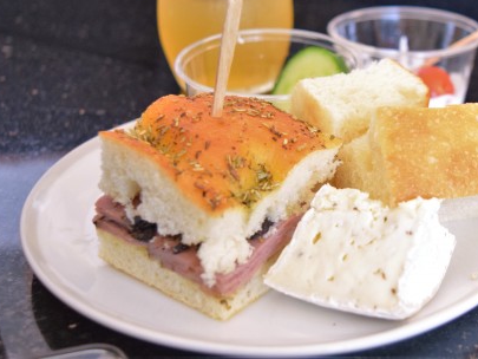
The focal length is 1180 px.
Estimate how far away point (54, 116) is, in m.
0.559
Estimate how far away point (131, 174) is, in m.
0.397
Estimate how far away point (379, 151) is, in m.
0.418
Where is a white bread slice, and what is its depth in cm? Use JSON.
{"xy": [215, 173], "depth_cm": 38.6}
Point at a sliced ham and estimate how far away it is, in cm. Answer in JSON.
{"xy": [189, 254], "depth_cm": 38.5}
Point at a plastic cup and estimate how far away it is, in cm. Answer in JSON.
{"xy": [261, 61], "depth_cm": 55.8}
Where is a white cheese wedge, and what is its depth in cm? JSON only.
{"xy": [366, 254], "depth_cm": 38.1}
